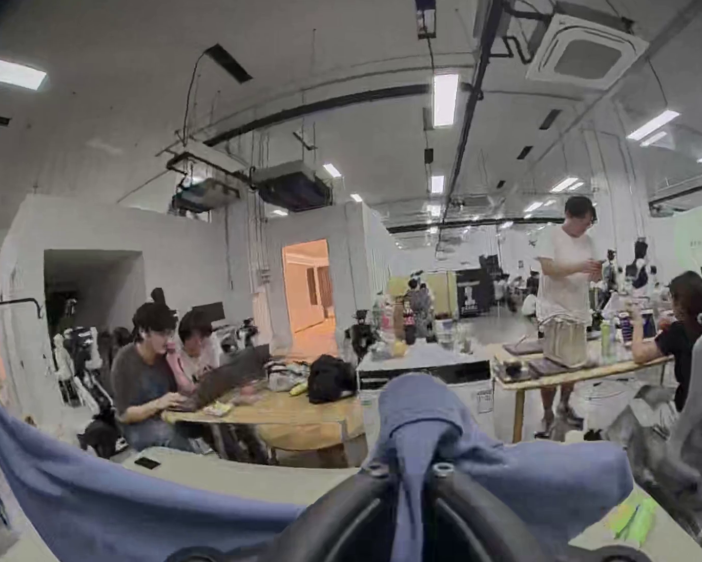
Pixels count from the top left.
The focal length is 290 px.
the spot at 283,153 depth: 6.79 m.
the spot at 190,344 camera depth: 1.53 m.
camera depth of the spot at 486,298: 7.37 m.
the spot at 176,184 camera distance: 5.34 m.
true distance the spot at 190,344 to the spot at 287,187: 4.36 m.
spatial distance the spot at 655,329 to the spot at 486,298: 6.68 m.
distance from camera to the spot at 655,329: 1.00 m.
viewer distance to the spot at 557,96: 4.54 m.
